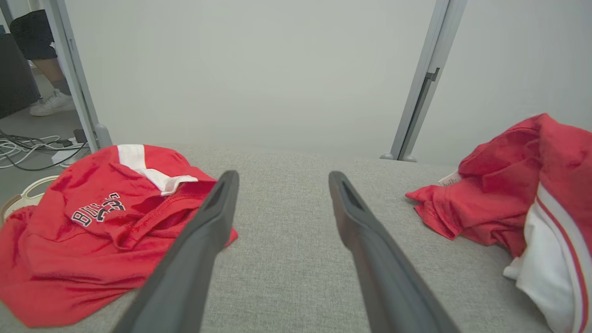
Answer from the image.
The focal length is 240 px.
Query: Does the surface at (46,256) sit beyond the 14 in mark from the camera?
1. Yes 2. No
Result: 2
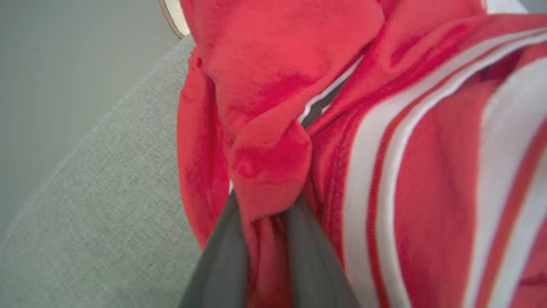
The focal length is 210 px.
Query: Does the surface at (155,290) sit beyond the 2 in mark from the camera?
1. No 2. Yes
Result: 2
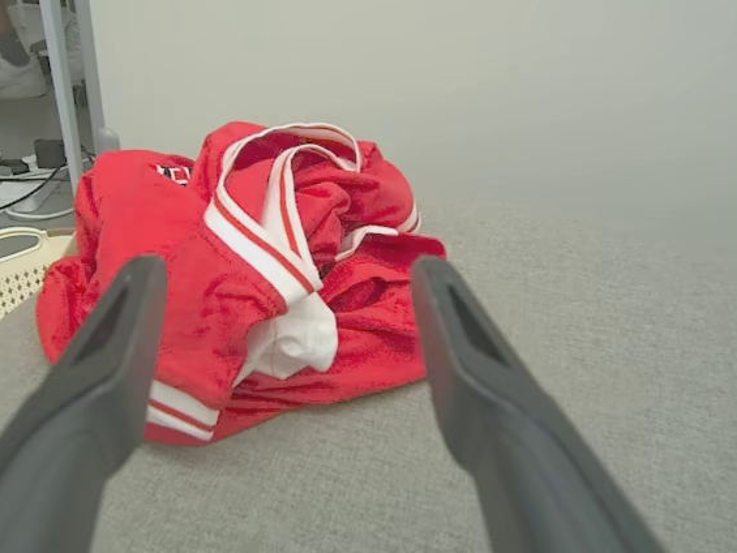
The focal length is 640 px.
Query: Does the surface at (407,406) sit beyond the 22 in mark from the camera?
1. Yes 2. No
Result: 2
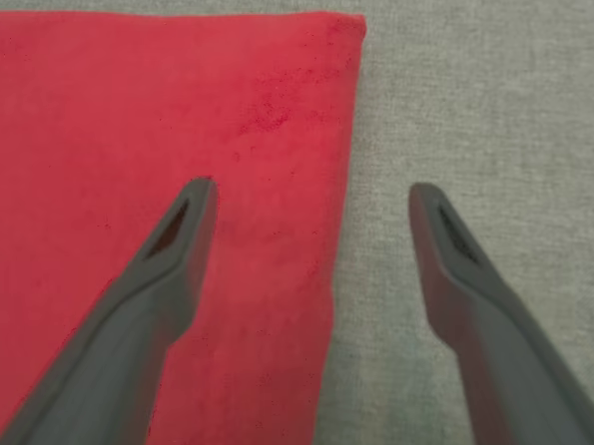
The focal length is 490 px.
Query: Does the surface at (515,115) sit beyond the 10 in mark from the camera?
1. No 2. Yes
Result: 1
